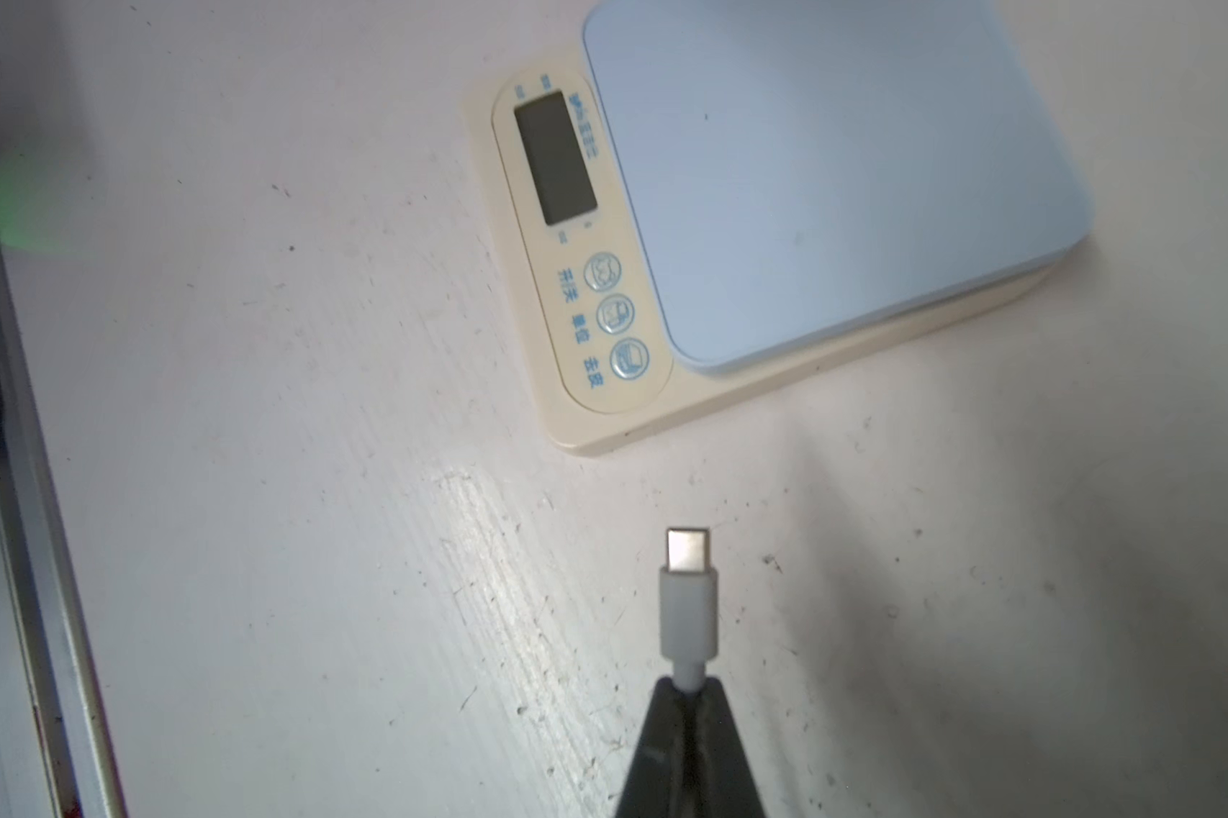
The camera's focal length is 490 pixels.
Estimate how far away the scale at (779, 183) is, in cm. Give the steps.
True size: about 17.2 cm
Opposite edges: (501, 263), (1024, 72)
Size in the image = sqrt((1024 - 501)^2 + (263 - 72)^2) = 557 px
Depth = focal length * true size / size in the image = 490 * 17.2 / 557 = 15.1 cm
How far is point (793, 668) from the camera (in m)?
0.154
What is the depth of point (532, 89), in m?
0.174
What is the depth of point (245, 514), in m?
0.176
